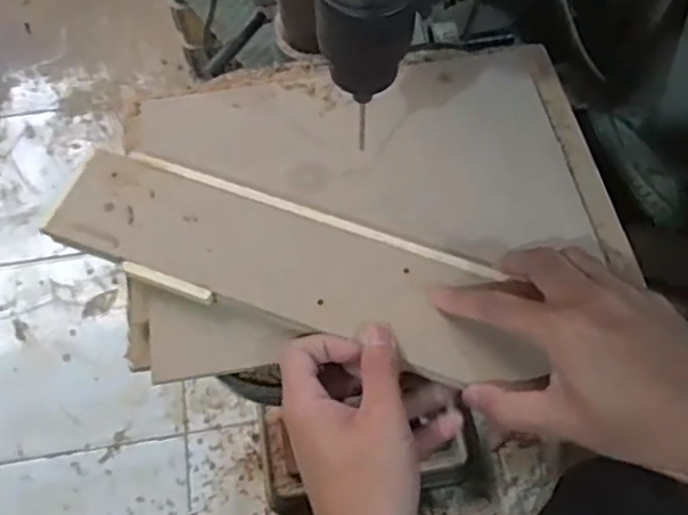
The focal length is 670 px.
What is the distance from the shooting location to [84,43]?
124.0cm

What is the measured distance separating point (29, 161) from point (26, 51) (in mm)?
260

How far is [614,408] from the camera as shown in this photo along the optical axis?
306mm

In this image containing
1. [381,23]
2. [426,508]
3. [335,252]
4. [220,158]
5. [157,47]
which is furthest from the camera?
[157,47]

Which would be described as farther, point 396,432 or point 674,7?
point 674,7

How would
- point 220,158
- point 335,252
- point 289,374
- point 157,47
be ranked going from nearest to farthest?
point 289,374, point 335,252, point 220,158, point 157,47

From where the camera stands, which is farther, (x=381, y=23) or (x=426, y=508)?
(x=426, y=508)

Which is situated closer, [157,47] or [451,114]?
[451,114]

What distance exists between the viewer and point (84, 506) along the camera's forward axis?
85.2cm

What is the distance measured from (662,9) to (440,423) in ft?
2.685

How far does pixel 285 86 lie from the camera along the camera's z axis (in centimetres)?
48.8

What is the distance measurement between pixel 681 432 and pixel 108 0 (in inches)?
51.91

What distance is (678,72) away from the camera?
3.187 feet

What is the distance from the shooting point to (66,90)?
118.9cm

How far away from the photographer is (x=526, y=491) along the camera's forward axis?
2.805 feet

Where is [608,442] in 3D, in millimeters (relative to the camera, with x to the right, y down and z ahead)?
(119, 83, 307)

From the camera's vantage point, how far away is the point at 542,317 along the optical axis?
32.7cm

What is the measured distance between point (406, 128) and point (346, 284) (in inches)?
4.95

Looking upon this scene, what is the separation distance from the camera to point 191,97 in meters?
0.481

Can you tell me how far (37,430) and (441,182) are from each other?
721mm

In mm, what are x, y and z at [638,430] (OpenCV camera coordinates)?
(129, 76, 300)

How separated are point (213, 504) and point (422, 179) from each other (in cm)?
58.9

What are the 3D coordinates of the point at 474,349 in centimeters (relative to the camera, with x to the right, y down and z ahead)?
(7.2, 5.1, 37.5)
